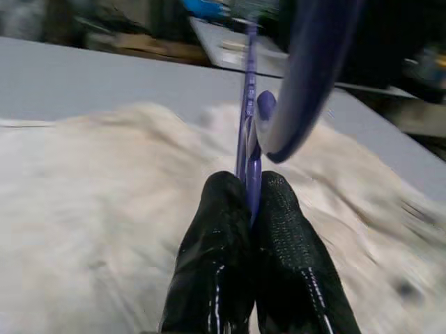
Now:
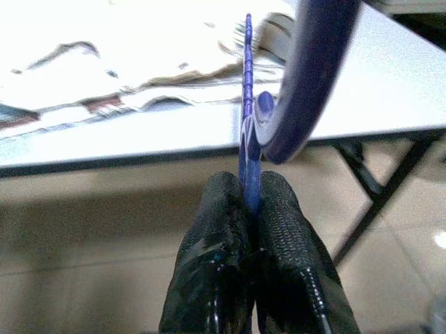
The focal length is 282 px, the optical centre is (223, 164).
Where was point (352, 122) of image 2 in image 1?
out of view
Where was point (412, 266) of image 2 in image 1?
out of view
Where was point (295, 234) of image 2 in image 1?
on the gripper
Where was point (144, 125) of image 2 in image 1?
out of view
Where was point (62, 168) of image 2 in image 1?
out of view
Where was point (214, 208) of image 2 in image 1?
on the gripper
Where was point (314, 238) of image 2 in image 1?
on the gripper
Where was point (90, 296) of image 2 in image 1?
out of view
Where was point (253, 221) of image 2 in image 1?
on the gripper
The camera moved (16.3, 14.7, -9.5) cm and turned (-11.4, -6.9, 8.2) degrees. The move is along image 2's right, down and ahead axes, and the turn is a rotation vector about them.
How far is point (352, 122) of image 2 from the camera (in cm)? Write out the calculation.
Match in image 1: out of view, so can't triangulate
Estimated depth ≈ 29.6 cm
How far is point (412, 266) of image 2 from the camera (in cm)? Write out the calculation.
Match in image 1: out of view, so can't triangulate
Estimated depth ≈ 92.1 cm
